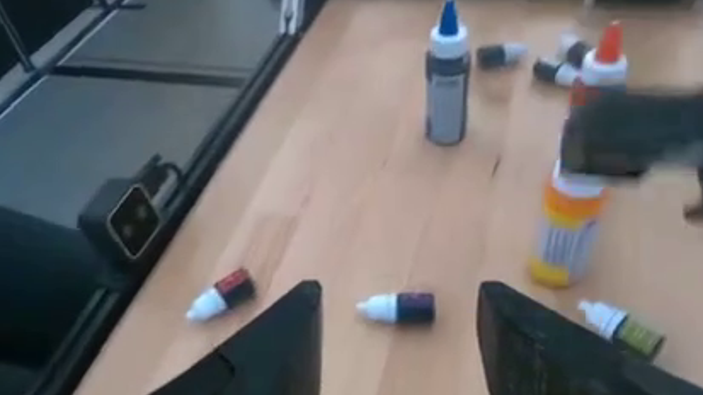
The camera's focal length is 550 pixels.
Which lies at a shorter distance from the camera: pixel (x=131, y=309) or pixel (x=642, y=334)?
Pixel (x=642, y=334).
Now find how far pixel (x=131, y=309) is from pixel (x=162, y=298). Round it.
About 2 centimeters.
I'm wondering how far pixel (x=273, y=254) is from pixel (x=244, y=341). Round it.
About 33 centimeters.
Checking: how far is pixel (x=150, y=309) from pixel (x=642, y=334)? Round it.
About 31 centimeters.
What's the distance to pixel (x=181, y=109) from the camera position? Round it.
About 194 centimeters.
